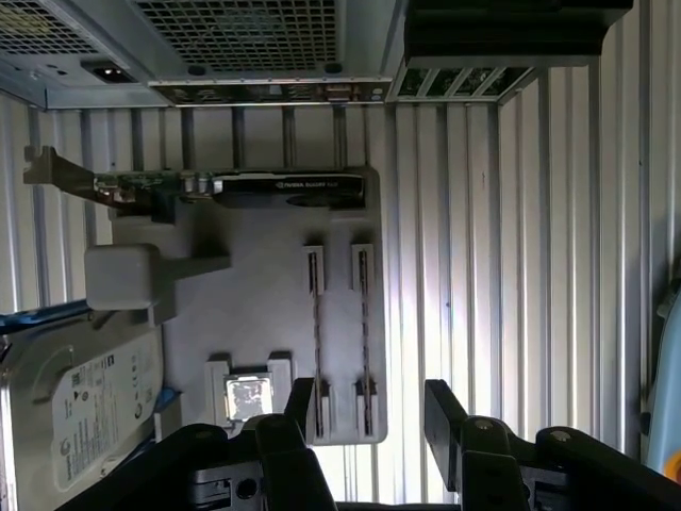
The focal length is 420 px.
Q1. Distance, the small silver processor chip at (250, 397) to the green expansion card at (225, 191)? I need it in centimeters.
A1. 16

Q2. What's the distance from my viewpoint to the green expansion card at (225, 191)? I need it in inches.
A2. 10

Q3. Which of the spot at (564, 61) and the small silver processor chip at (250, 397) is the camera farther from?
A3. small silver processor chip at (250, 397)

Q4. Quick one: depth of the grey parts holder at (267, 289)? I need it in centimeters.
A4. 32

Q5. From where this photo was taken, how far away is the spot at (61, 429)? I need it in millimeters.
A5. 209

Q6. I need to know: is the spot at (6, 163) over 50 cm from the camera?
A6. No.

